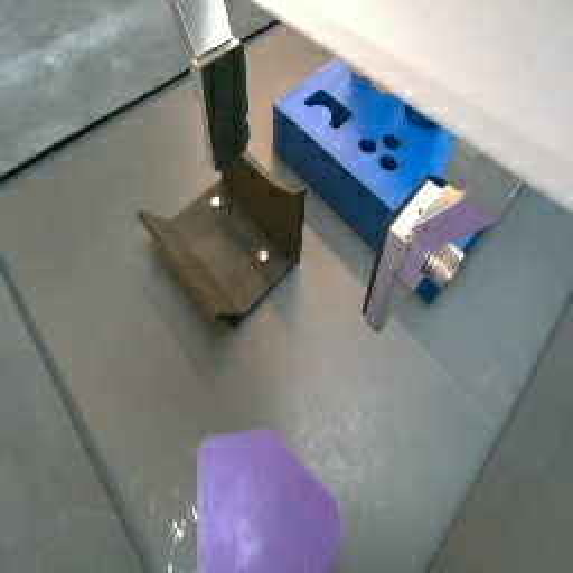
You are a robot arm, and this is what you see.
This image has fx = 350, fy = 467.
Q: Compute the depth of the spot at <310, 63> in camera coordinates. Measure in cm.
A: 51.4 cm
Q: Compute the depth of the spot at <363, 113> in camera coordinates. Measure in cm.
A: 38.5 cm
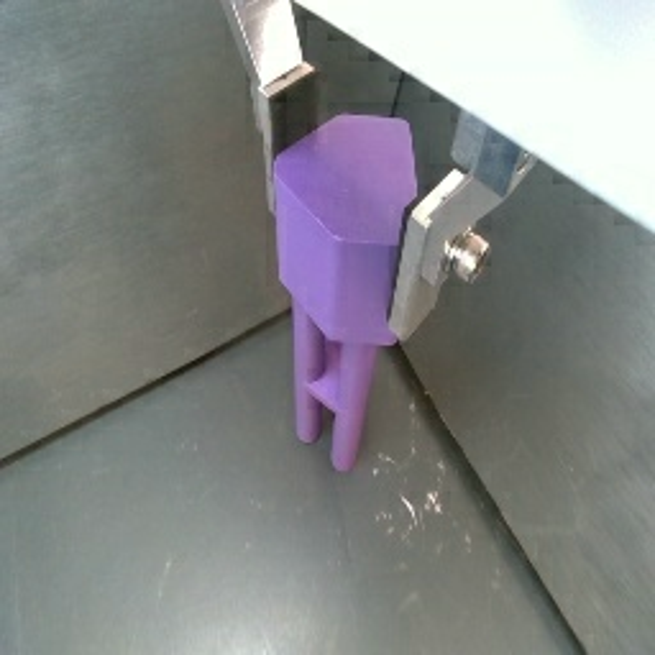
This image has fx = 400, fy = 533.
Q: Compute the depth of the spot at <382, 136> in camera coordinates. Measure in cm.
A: 15.8 cm
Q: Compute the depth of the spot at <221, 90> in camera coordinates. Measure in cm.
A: 26.2 cm
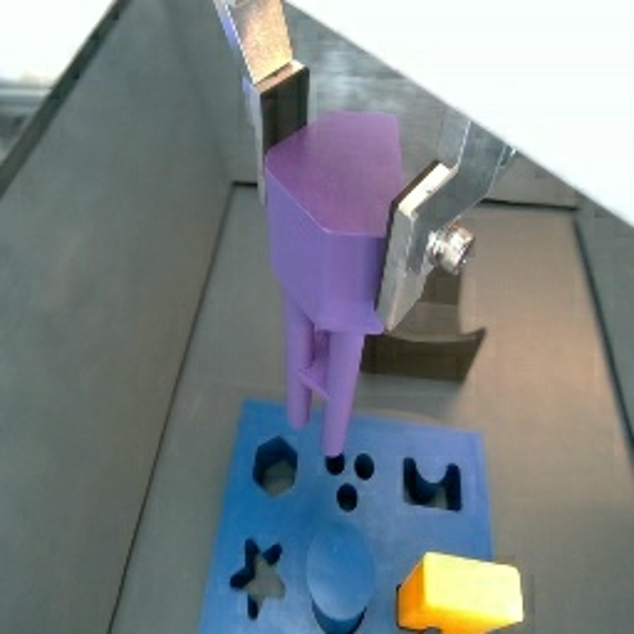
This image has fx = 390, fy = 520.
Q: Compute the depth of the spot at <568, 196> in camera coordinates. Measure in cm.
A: 54.2 cm
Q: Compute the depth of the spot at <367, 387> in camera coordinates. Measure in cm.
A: 44.1 cm
